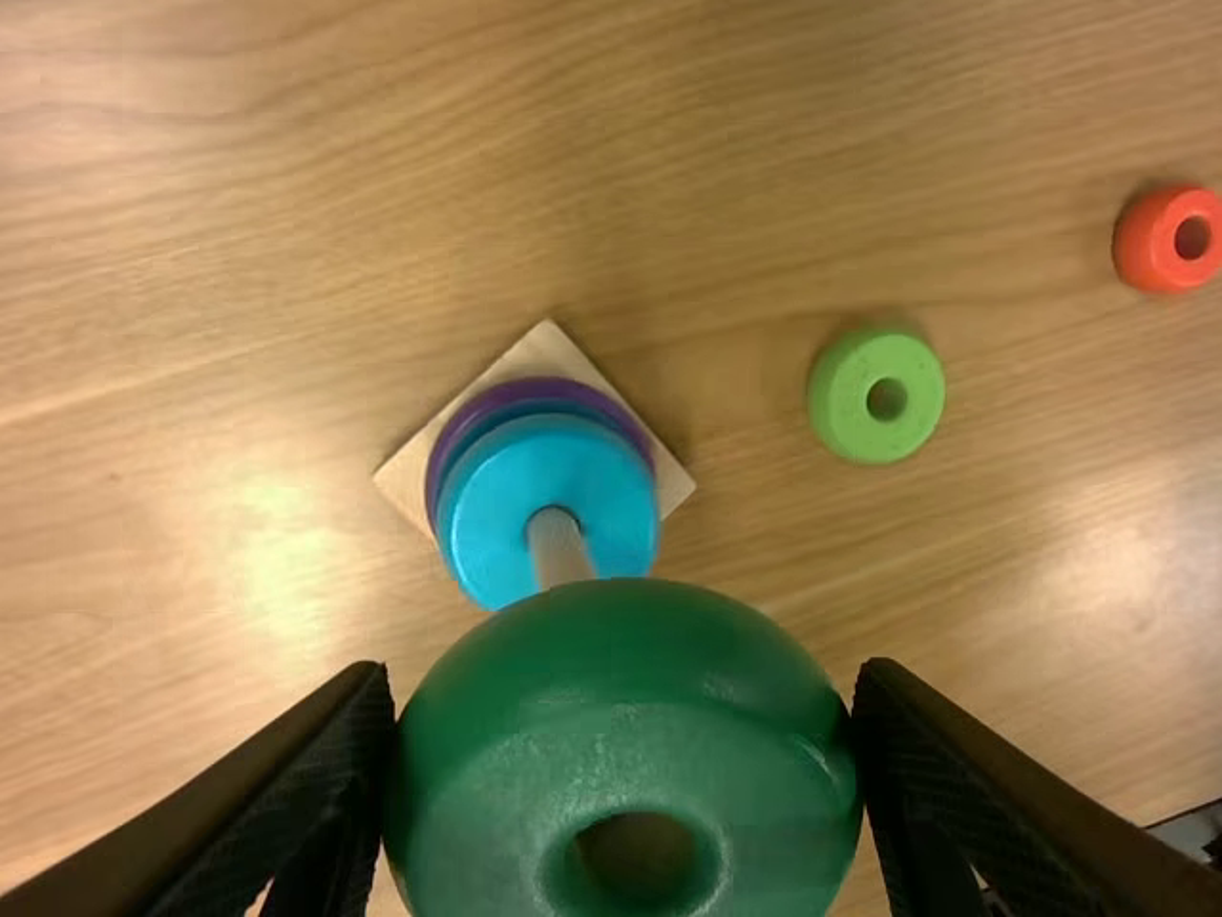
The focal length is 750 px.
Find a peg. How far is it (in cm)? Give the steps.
Location: (560, 547)
Endpoints: (531, 552), (583, 540)
Apparent size = √((583 − 531)² + (552 − 540)²) = 53 px
Real size ≈ 1.3 cm
Depth = focal length × real size / apparent size = 750 × 1.3 / 53 = 18.4 cm
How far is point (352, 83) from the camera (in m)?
0.246
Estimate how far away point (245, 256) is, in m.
0.252
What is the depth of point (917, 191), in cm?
28.8
